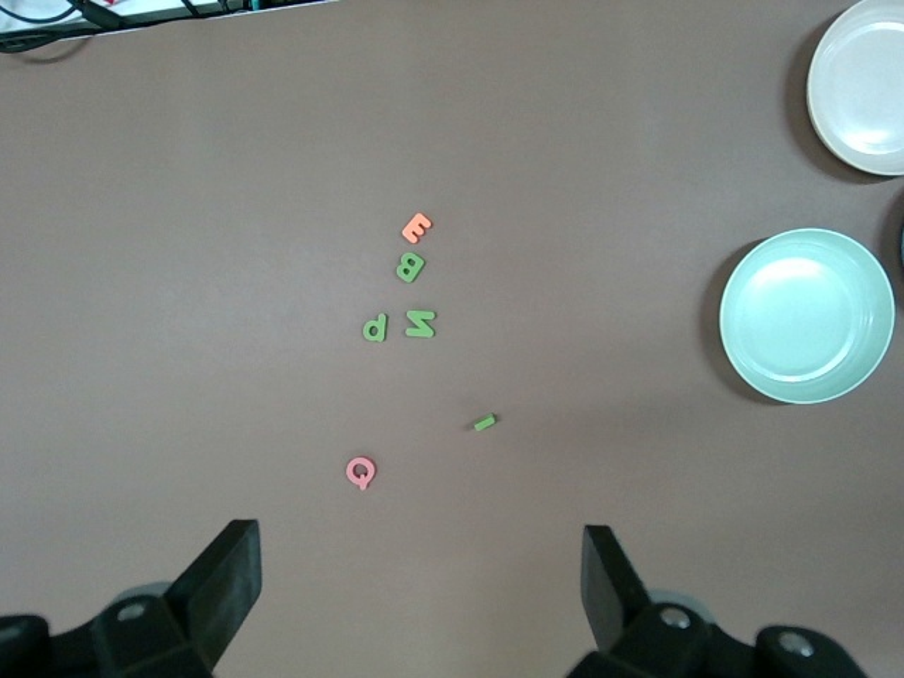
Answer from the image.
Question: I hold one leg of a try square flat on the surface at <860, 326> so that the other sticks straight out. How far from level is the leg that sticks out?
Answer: 62°

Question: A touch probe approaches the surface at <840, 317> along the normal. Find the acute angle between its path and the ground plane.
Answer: 87°

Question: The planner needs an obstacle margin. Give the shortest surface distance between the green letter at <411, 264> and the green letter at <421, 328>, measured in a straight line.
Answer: 4 cm

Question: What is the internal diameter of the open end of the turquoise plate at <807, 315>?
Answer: 18 cm

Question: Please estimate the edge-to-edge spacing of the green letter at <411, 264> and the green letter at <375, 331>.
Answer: 5 cm

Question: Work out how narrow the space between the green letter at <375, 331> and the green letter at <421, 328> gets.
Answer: 2 cm

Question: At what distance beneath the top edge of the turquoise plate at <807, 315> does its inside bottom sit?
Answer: 2 cm

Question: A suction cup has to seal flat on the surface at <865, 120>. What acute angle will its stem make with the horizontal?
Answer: 90°

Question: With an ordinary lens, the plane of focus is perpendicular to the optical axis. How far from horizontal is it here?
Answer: 2°

